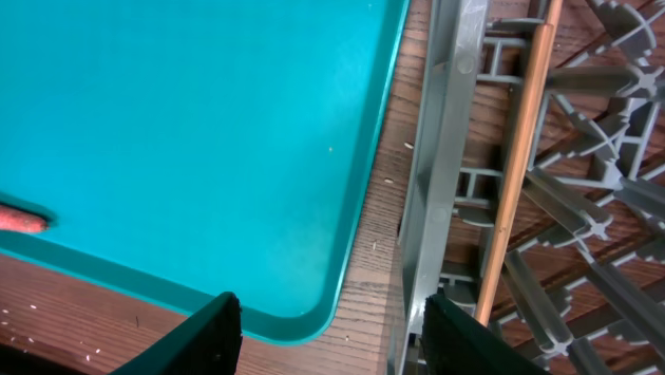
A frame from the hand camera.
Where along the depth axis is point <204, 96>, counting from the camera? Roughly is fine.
Approx. 24 centimetres.
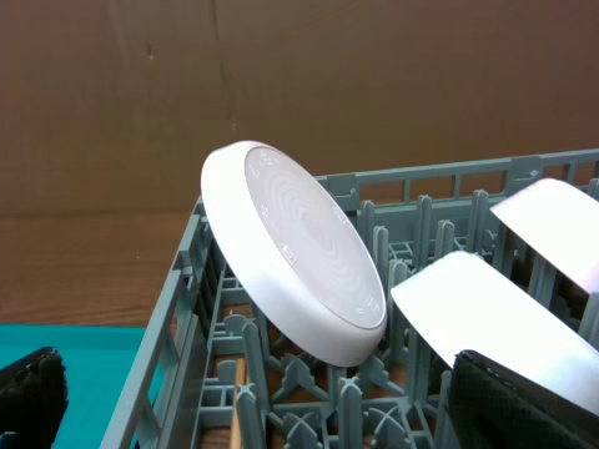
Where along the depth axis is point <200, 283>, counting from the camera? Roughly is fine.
Approx. 34 centimetres.
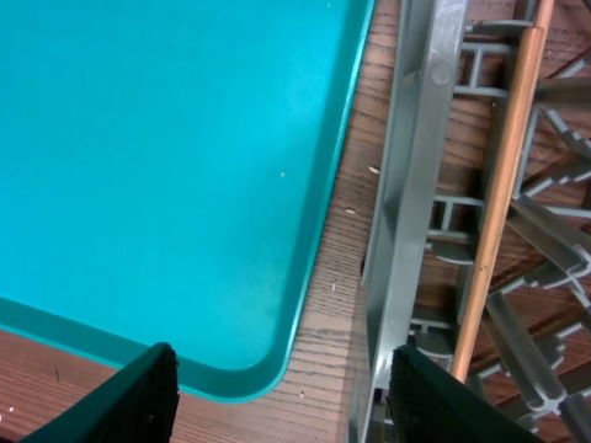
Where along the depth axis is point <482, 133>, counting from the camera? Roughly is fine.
Approx. 21 centimetres.
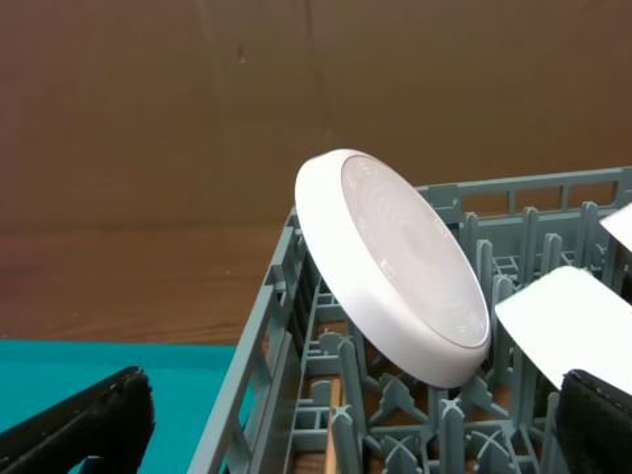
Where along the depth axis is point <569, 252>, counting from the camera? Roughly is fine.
Approx. 41 centimetres.
